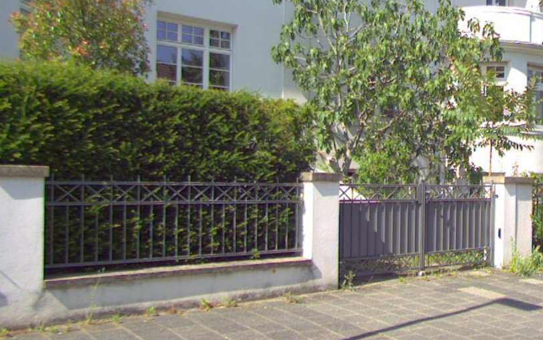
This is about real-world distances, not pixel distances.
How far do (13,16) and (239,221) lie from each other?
159 inches

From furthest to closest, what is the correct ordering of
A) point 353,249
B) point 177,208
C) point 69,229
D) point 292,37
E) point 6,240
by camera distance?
1. point 292,37
2. point 353,249
3. point 177,208
4. point 69,229
5. point 6,240

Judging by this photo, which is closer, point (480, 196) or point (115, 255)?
point (115, 255)

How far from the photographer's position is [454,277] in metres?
8.66

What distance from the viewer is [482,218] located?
31.1ft

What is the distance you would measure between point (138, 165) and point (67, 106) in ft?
2.88

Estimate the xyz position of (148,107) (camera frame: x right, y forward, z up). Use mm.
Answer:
(-1226, 7223, 615)

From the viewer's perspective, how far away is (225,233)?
7634mm

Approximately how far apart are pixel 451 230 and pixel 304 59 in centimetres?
719

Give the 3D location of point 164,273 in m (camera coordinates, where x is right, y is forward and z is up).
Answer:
(-1.03, 6.96, -1.01)

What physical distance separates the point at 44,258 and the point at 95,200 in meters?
0.67

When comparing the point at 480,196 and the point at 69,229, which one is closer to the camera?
the point at 69,229

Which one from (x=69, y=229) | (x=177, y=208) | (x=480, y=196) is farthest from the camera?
(x=480, y=196)

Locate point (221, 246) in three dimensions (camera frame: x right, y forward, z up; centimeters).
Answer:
(-53, 762, -82)

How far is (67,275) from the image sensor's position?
6645mm

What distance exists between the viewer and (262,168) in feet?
25.3

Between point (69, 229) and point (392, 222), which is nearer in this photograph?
point (69, 229)

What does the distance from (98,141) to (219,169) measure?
1.26 meters

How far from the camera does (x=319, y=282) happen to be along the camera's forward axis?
25.9 feet

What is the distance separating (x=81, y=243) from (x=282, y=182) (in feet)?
7.54

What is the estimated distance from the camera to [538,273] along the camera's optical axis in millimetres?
9031

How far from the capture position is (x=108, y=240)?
23.7 feet

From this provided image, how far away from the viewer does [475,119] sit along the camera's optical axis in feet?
41.3
